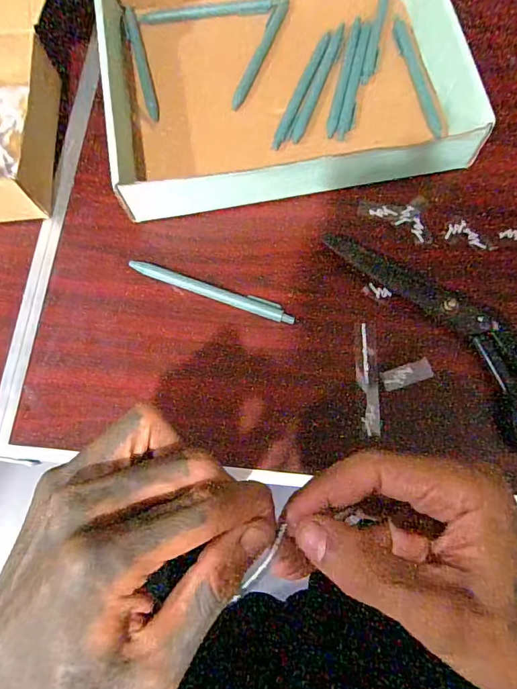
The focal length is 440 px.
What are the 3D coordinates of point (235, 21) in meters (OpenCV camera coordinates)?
(-0.023, -0.320, 0.434)

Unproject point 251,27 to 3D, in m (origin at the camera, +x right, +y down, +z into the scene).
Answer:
(-0.007, -0.311, 0.430)

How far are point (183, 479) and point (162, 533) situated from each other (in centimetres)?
2.4

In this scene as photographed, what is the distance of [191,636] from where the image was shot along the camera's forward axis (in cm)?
16.7

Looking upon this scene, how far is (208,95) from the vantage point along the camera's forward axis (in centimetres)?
41.8

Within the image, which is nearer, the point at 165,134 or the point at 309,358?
the point at 309,358

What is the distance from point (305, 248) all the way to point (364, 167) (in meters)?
0.083

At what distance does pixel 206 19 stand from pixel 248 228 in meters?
0.237

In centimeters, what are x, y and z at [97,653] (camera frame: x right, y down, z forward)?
(-5.8, 11.1, 15.7)

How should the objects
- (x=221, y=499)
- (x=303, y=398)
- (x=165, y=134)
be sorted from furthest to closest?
(x=165, y=134)
(x=303, y=398)
(x=221, y=499)

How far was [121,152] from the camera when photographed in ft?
1.303

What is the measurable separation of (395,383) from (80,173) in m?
0.332

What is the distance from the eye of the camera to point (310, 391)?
0.346 m

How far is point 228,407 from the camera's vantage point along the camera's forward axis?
1.111 feet

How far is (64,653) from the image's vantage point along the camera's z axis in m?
0.158

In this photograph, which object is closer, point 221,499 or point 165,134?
point 221,499

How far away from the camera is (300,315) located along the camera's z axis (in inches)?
14.24

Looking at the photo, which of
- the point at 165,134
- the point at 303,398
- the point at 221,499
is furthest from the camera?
the point at 165,134

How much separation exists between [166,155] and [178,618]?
36.2 centimetres

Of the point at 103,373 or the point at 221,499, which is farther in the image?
the point at 103,373

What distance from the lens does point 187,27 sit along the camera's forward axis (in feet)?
1.432

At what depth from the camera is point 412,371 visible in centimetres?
34.2

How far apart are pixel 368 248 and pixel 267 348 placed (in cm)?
12.3
